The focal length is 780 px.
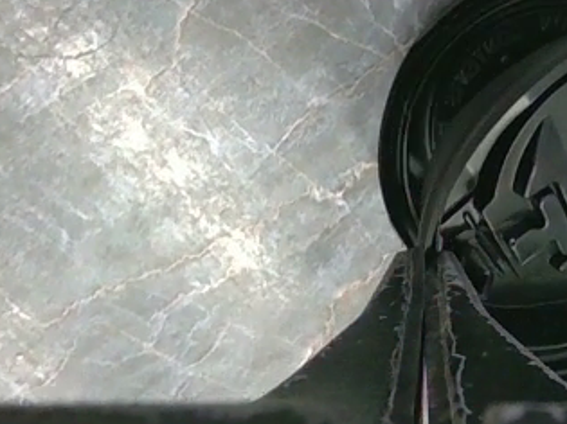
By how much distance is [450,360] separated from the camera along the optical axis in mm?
89

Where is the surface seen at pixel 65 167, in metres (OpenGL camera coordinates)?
(-0.055, 0.012, -0.217)

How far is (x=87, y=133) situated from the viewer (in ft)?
0.693

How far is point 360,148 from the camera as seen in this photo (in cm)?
20.8

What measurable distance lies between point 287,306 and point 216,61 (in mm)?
77

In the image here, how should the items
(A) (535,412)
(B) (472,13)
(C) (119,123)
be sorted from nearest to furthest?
(A) (535,412)
(B) (472,13)
(C) (119,123)

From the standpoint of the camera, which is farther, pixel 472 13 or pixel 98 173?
pixel 98 173

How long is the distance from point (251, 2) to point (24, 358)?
130 mm

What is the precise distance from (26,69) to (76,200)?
0.123ft

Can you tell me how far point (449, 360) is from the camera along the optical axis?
0.090 meters

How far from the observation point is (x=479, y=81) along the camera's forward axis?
176mm

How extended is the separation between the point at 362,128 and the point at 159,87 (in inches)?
2.06

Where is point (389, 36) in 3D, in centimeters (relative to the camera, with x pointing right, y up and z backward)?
(2.7, 4.4, -19.2)

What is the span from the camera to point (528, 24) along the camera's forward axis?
6.81 inches

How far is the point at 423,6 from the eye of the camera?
0.187 metres

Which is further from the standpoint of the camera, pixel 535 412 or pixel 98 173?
pixel 98 173

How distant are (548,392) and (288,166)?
5.44 inches

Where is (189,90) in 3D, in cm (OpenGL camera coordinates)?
(-2.2, 3.1, -20.3)

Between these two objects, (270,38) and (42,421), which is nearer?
(42,421)

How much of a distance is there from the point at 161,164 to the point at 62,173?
0.084ft

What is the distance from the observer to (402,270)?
0.129 meters

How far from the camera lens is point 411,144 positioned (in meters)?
0.188

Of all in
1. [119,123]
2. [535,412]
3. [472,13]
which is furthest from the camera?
[119,123]
